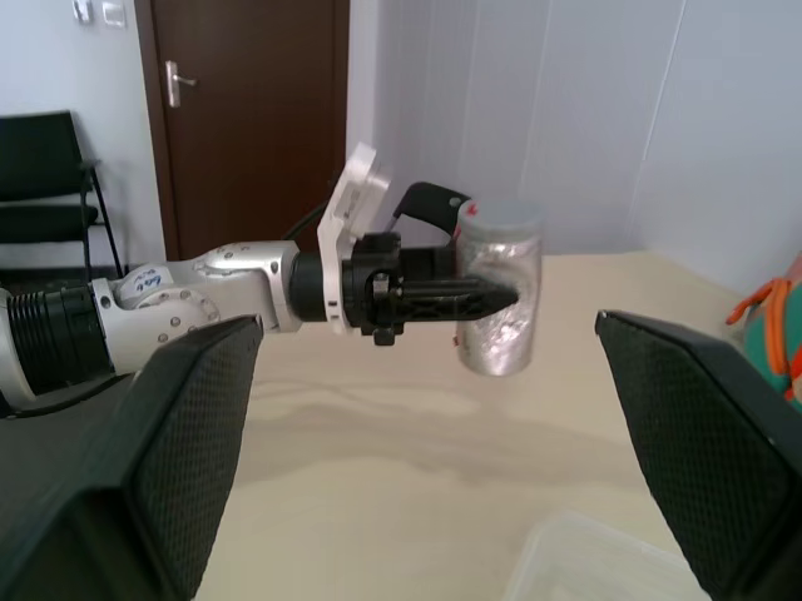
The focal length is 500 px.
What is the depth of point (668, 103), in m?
0.813
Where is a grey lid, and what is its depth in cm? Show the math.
Location: (499, 219)
Edge pixels: (459, 219), (541, 219)
Apparent size = 541 - 459 = 82 px
Physical size ~ 4.7 cm
Depth = focal length * physical size / apparent size = 500 * 4.7 / 82 = 28.7 cm
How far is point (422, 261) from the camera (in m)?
0.307
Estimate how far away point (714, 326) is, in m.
0.595
